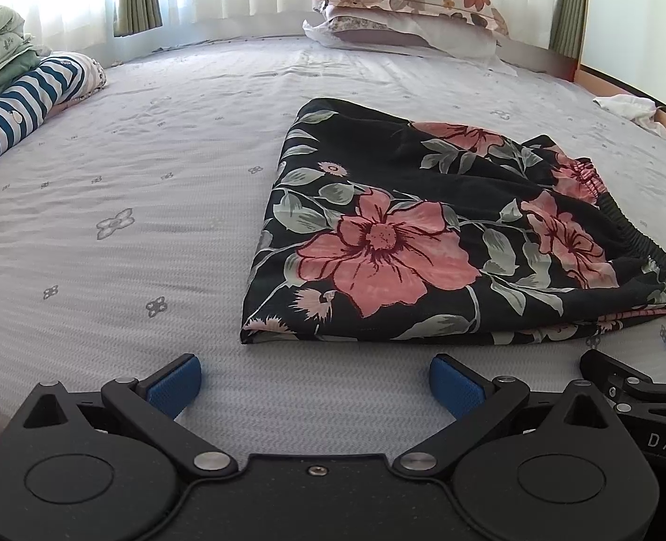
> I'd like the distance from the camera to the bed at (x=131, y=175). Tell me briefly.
About 11.2 inches.
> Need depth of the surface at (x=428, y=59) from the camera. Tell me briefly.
The surface at (x=428, y=59) sits about 40.3 inches away.
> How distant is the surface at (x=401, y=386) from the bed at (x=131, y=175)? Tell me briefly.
Looks like 11.7 inches.
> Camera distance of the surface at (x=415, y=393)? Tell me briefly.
About 5.4 inches.
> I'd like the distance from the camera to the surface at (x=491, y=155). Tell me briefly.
Somewhere near 11.4 inches.
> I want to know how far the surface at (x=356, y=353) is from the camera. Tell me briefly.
6.0 inches, roughly.
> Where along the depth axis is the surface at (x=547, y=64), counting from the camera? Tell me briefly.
55.0 inches or so.
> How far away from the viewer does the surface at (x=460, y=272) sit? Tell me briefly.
The camera is 7.2 inches from the surface at (x=460, y=272).
